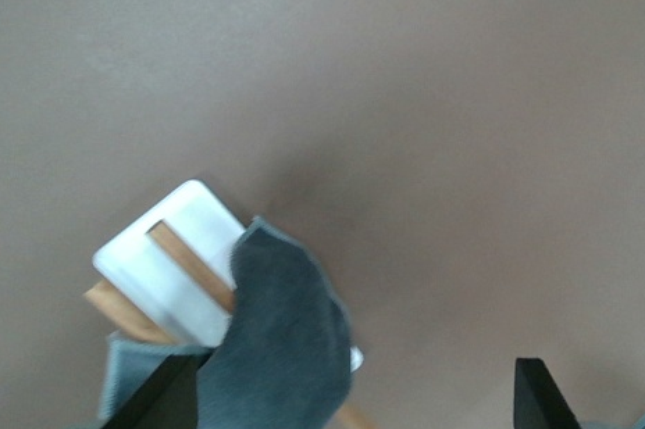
The distance separating the rack @ (173,251) from the fingertips is 235 millimetres.
The side offset from the fingertips to the towel @ (275,378) works out to 65 millimetres left.
Only counting the approach direction, the towel @ (275,378) is forward of the fingertip plane by 175 millimetres.
